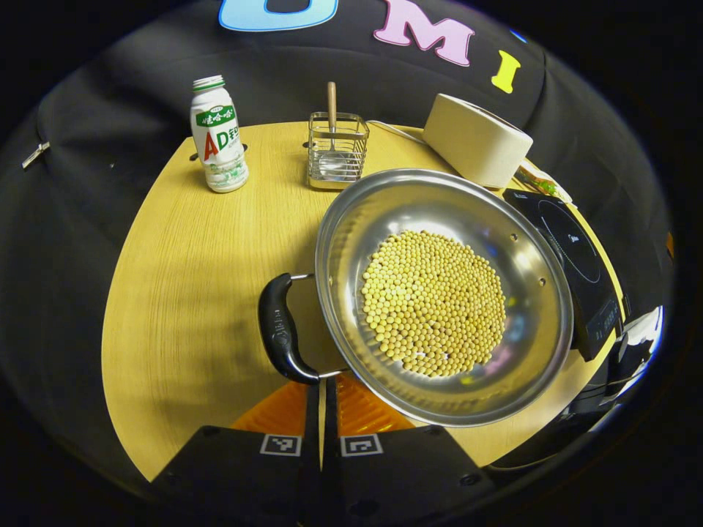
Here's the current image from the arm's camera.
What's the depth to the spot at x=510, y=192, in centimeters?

It's roughly 32.7 centimeters from the lens.

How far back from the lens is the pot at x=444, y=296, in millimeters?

Roughly 237 millimeters.

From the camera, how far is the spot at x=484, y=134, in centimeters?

Roughly 30.7 centimeters from the viewpoint.

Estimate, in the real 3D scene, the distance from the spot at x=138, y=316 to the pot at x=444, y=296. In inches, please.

roughly 13.2 inches

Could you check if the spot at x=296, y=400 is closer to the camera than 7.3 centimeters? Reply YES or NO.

NO.

